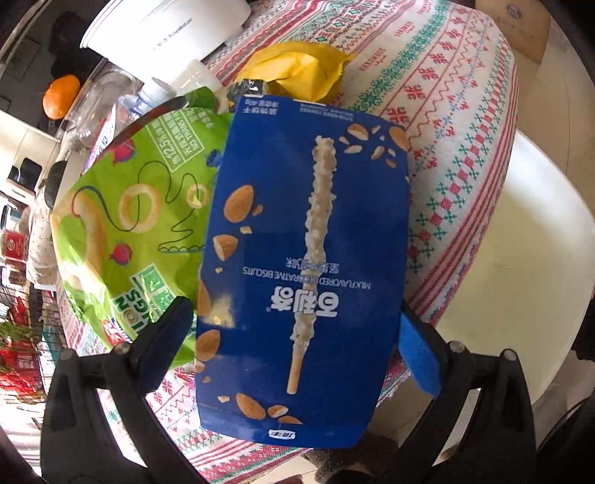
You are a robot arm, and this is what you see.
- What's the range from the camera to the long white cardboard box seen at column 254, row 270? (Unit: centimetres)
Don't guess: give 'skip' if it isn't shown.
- skip
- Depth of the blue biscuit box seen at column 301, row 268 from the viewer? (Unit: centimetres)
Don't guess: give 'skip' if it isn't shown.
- 9.0 centimetres.
